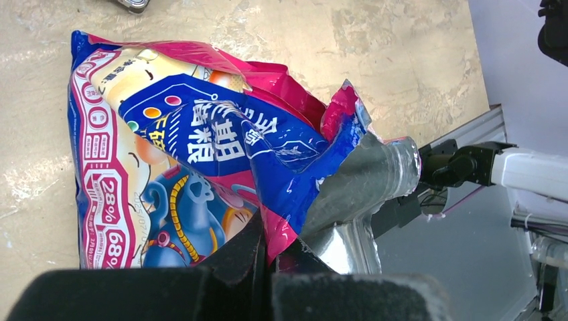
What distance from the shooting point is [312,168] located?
0.107 meters

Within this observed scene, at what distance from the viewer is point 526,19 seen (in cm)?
58.9

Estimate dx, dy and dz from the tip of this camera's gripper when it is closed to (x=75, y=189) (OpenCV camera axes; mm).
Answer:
(-245, 7, 189)

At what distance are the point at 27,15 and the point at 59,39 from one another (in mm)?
34

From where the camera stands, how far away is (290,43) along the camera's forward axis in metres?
0.456

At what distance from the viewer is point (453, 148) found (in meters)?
0.622

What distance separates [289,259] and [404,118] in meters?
0.553

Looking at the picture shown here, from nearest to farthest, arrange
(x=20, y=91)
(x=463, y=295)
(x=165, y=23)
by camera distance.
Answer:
1. (x=20, y=91)
2. (x=165, y=23)
3. (x=463, y=295)

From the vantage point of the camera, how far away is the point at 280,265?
0.079 m

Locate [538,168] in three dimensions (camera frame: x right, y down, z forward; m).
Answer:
(0.360, 0.007, 0.409)

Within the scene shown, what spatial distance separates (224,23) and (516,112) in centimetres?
69.5

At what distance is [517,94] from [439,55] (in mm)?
228

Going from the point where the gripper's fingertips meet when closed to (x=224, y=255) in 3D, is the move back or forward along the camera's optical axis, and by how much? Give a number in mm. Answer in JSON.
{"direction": "back", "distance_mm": 65}

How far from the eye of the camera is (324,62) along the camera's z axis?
485 millimetres

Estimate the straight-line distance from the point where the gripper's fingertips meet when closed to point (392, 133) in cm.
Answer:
46.7

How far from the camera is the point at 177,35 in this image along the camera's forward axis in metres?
0.383

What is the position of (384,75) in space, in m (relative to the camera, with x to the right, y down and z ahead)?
(0.181, -0.165, 0.544)

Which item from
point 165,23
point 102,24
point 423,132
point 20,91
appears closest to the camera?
point 20,91

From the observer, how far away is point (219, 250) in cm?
8.8

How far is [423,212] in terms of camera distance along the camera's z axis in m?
0.592

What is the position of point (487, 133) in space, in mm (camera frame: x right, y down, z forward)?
(480, -72, 686)

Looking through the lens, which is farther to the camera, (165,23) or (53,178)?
(165,23)

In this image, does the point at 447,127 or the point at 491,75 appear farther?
the point at 491,75

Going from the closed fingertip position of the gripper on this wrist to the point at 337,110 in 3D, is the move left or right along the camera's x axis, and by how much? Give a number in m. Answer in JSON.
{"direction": "right", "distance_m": 0.033}

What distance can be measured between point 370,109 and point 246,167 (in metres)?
0.445

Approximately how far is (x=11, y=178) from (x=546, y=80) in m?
0.921

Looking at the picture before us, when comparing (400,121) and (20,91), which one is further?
(400,121)
